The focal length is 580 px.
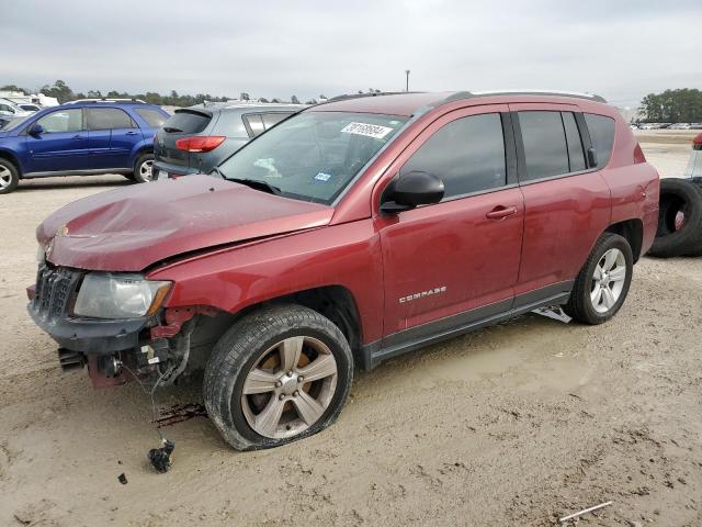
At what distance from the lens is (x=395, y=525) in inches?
97.3

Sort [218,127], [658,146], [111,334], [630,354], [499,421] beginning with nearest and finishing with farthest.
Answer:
[111,334] → [499,421] → [630,354] → [218,127] → [658,146]

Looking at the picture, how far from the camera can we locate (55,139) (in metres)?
11.3

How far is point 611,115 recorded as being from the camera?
4.66 metres

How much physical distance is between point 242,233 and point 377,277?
2.53 feet

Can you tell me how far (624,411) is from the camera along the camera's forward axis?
3.42m

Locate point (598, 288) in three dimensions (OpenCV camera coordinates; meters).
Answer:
(1.96, 0.20, 4.63)

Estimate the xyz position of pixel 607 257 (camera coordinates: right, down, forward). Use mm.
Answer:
(2000, -47, 4566)

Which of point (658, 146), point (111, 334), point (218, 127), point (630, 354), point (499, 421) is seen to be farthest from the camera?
point (658, 146)

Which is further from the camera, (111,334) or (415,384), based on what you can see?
(415,384)

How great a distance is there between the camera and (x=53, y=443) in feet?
9.91

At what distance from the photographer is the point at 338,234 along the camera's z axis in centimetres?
300

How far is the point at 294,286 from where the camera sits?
9.39ft

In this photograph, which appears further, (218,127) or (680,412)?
(218,127)

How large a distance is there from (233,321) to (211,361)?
30cm

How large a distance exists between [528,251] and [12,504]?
124 inches

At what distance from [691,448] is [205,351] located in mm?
2577

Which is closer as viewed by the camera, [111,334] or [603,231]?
[111,334]

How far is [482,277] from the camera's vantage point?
11.9ft

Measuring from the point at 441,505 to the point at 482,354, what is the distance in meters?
1.73

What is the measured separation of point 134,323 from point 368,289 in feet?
3.87

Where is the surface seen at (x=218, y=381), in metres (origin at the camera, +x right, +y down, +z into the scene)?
(-0.63, 0.56, 2.77)

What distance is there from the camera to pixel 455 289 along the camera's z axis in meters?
3.52
